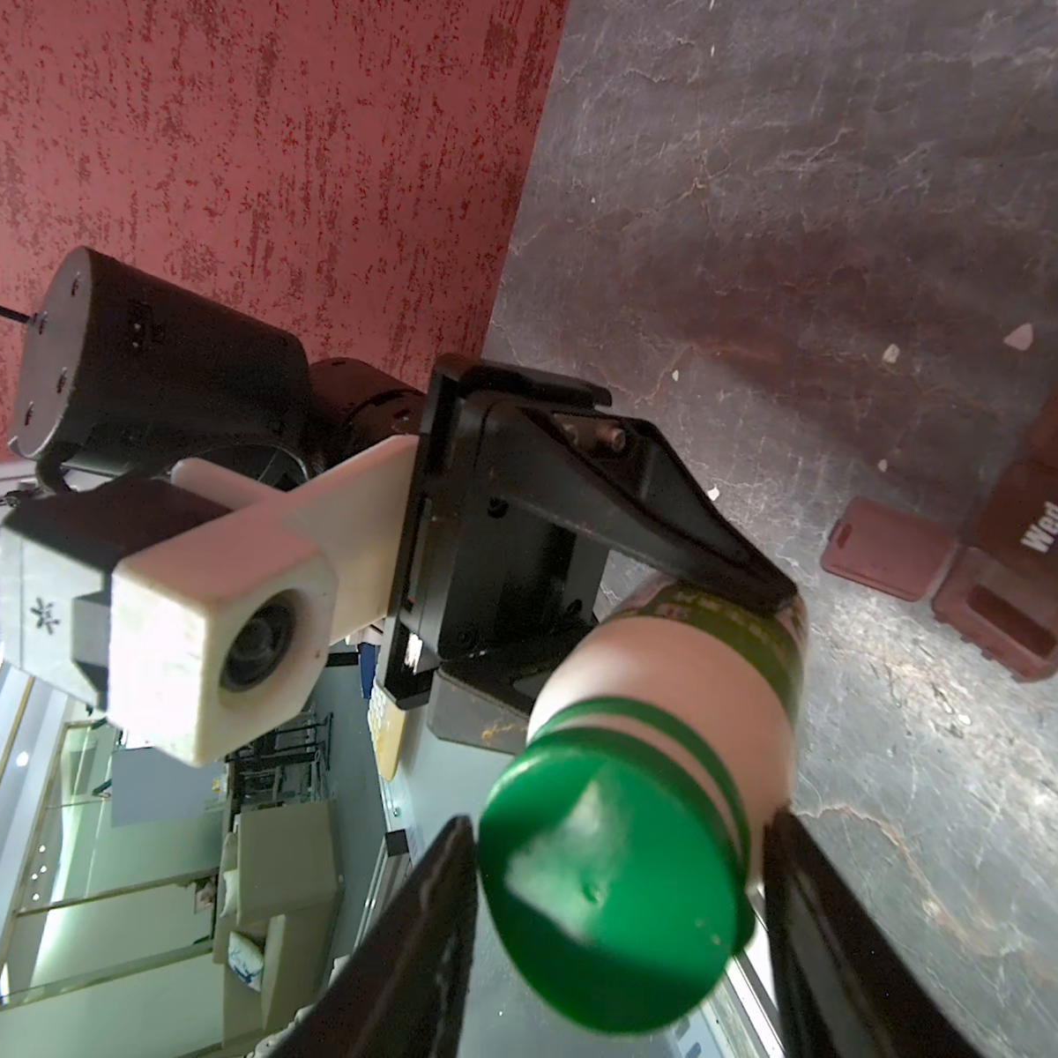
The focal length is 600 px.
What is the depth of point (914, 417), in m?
0.240
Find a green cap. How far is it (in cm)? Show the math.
Pixel: (599, 884)
Edges: (518, 969), (700, 787)
Apparent size = √((700 - 518)² + (969 - 787)²) = 257 px
True size ≈ 3.8 cm
Distance from the camera = focal length × true size / apparent size = 600 × 3.8 / 257 = 8.9 cm
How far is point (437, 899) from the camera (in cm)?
7.6
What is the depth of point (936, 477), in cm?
23.1
